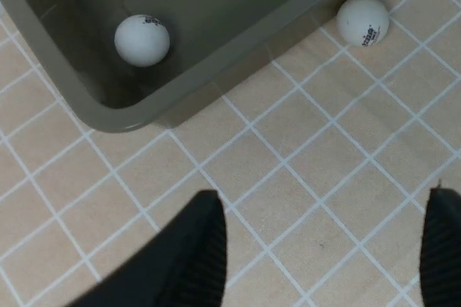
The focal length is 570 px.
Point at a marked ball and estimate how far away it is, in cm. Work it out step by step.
Location: (363, 20)
Edges: (339, 34), (385, 7)
Span in the image = sqrt((385 - 339)^2 + (34 - 7)^2) = 53 px
Real span: about 4.0 cm
Depth = focal length * real span / span in the image = 570 * 4.0 / 53 = 43.0 cm
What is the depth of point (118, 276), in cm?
8.3
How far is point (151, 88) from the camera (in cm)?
44.2
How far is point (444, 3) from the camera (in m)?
0.466
